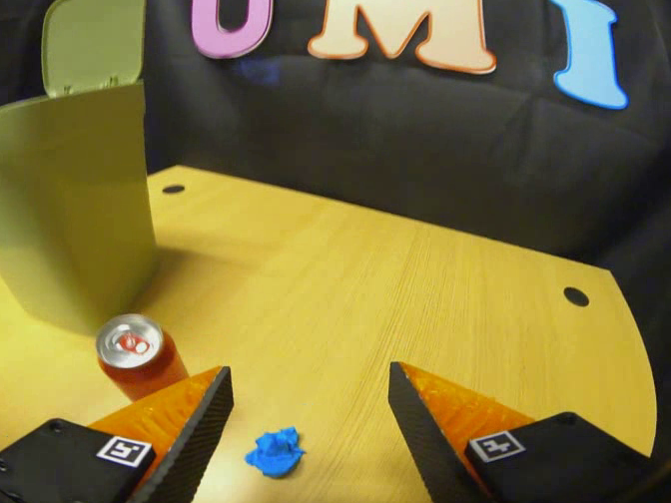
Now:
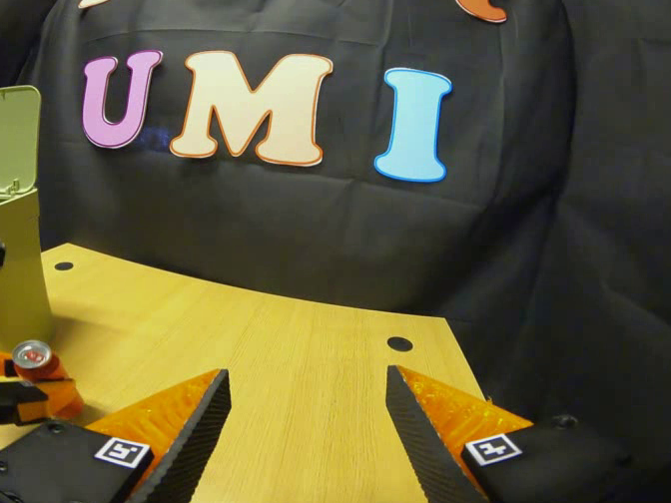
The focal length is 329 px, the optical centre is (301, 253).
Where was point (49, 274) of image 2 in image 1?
[155, 200]
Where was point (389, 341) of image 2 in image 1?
[566, 292]
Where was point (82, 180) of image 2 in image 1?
[194, 97]
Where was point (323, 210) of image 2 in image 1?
[497, 127]
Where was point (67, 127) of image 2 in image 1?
[173, 42]
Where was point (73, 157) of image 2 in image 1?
[182, 73]
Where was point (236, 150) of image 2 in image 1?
[391, 50]
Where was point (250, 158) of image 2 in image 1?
[409, 60]
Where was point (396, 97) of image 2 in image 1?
[566, 16]
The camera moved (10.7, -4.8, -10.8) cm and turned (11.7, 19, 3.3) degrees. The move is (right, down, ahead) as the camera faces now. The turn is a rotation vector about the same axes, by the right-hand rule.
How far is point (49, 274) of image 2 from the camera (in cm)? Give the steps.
Match in image 1: (155, 200)
Lens distortion: too large to triangulate
Depth by eye ≈ 63.4 cm
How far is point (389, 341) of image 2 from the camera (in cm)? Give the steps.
Match in image 1: (566, 292)
Lens distortion: too large to triangulate
Depth by eye ≈ 59.1 cm
